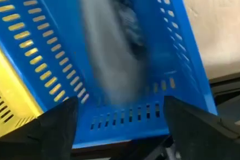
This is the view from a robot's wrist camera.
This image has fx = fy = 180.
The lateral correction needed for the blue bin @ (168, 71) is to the right.
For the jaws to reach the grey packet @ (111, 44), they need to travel 0.5cm to the left, 2.8cm up and 3.8cm forward.
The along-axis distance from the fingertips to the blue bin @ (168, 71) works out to 4.7cm.
